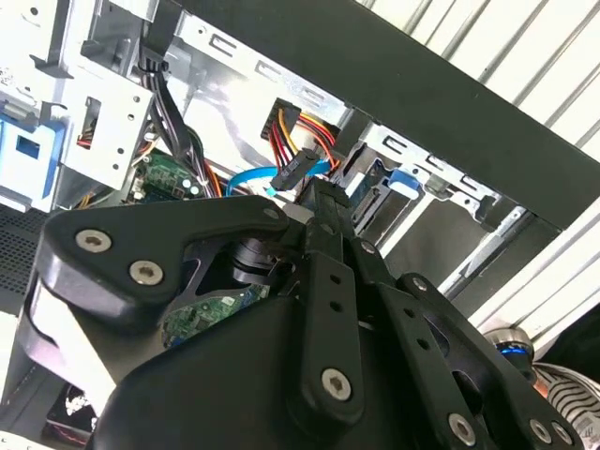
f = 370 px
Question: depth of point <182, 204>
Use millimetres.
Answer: 95 mm

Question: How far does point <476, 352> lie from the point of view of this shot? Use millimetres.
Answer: 99 mm

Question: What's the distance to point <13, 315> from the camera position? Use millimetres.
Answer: 266 mm

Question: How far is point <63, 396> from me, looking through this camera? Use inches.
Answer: 14.2 in

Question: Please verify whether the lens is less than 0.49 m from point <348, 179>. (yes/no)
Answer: Yes

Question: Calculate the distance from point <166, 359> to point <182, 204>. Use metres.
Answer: 0.044 m

